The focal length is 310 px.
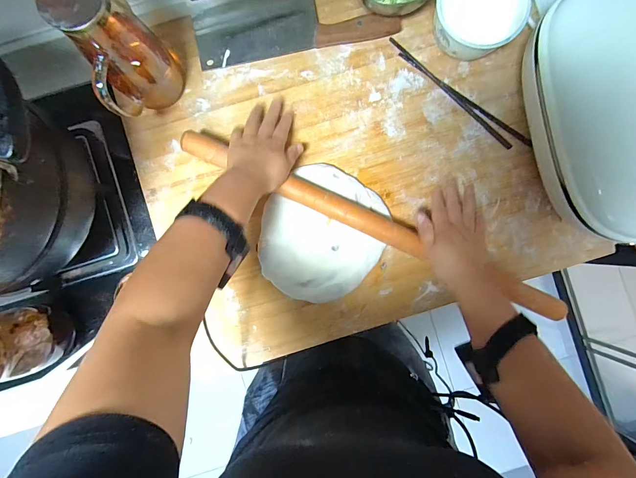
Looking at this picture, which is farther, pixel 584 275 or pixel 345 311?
pixel 584 275

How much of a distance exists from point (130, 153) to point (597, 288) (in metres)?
1.692

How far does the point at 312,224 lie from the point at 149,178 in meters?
0.260

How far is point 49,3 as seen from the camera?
305mm

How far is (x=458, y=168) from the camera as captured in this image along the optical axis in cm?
47.5

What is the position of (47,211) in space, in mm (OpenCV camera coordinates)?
(-289, -29, 335)

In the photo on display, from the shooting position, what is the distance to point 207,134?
0.472 metres

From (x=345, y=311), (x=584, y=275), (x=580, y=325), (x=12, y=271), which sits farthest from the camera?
(x=584, y=275)

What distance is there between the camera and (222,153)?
434 millimetres

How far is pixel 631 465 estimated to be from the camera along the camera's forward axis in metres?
0.248

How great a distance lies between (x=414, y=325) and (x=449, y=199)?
1.776 ft

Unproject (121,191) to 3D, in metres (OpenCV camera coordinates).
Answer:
(-0.304, -0.074, 0.484)

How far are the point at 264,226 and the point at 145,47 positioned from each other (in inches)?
10.89

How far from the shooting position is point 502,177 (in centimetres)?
47.2

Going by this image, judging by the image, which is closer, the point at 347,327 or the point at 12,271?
the point at 12,271

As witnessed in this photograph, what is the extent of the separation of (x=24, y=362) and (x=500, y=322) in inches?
22.82

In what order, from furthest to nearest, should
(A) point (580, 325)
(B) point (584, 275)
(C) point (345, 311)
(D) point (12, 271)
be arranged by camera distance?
(B) point (584, 275), (A) point (580, 325), (C) point (345, 311), (D) point (12, 271)

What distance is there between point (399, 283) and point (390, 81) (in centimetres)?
30.6

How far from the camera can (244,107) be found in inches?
18.77

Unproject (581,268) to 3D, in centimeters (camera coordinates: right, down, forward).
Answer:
(112.7, 12.6, 133.9)

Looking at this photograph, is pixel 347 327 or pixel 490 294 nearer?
pixel 490 294

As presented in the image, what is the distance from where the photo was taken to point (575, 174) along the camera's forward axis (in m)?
0.383

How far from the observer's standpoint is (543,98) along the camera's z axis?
0.391 m
